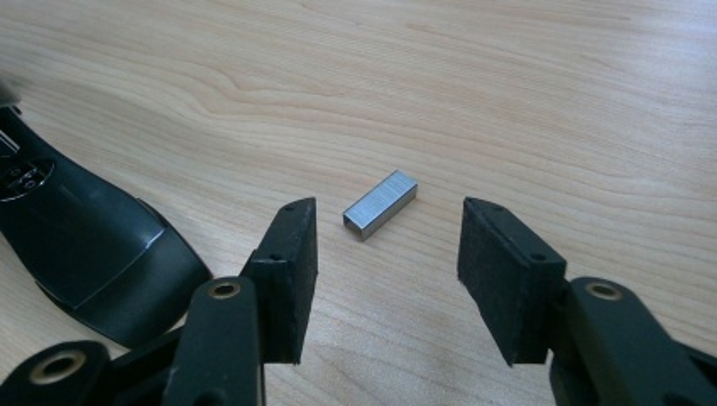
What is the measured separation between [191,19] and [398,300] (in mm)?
277

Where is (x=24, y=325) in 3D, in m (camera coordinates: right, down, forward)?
(-0.134, 0.049, 0.147)

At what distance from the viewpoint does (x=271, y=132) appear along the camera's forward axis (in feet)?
0.674

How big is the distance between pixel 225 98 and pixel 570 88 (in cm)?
20.5

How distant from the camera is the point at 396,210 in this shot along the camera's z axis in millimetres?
165

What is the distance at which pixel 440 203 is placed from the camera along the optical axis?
6.69 inches

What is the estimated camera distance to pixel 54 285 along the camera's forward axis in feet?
0.463

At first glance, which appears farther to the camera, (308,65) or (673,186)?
(308,65)

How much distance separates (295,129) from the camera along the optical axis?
20.5 cm

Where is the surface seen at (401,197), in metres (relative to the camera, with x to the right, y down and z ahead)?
(0.019, -0.002, 0.162)

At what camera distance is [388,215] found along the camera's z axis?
163 millimetres

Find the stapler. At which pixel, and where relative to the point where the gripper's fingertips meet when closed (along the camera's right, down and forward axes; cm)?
(75, 246), offset (-12.5, 1.1, 3.8)

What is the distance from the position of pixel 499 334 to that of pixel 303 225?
5.0 cm

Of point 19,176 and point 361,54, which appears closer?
point 19,176

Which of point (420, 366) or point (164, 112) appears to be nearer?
point (420, 366)

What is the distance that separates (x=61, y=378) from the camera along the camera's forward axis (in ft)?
0.167

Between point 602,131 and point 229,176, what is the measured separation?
19.5cm

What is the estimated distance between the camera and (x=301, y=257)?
80 mm
